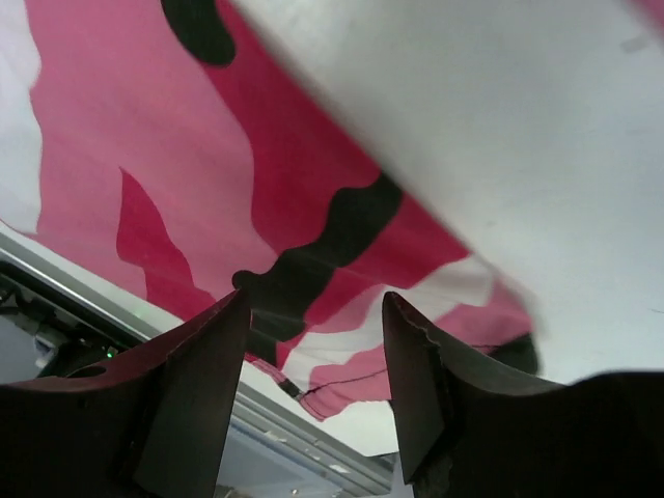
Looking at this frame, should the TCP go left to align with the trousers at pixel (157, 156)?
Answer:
yes
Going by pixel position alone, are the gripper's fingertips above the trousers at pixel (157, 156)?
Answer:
no
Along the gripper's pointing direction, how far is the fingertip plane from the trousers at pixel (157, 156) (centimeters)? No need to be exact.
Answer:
6
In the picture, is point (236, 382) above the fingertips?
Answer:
no
